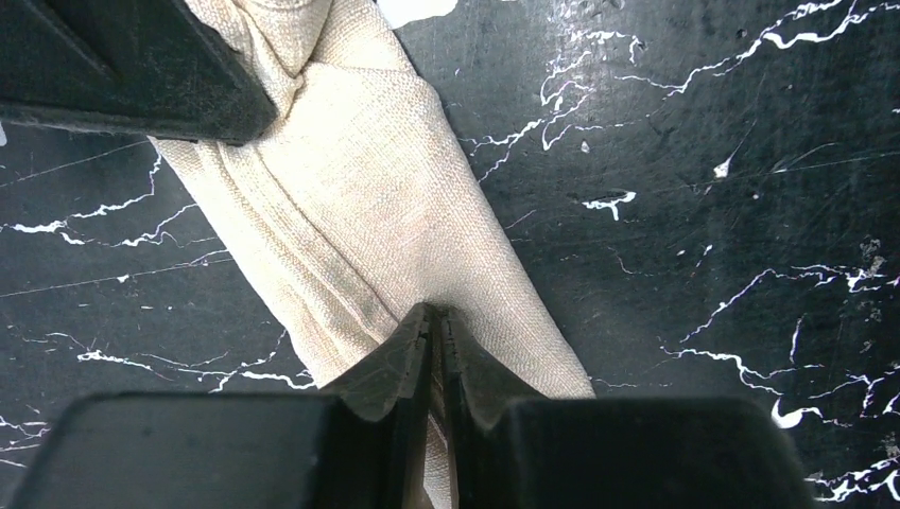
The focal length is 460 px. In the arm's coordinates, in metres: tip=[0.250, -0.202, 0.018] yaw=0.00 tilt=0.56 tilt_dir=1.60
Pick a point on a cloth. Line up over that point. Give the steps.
Cloth: at (345, 206)
Spot straight below the gripper: (435, 304)
Gap right in the image ≈ -0.026 m
Gap up in the image ≈ 0.035 m
Image right, in the arm's axes = (cos(yaw), sin(yaw)) = (cos(0.00), sin(0.00)) = (1.000, 0.000)
Image up, in the arm's axes = (-sin(yaw), cos(yaw)) = (0.000, 1.000)
Move = gap right * image right + gap up * image up = -0.026 * (1.000, 0.000) + 0.035 * (0.000, 1.000) = (-0.026, 0.035) m
New position = tip + move = (0.250, -0.202) + (-0.026, 0.035) = (0.224, -0.167) m
Distance to move = sqrt((-0.026)^2 + 0.035^2) = 0.044 m
Already lined up (within 0.02 m)? 0.044 >= 0.02, so no
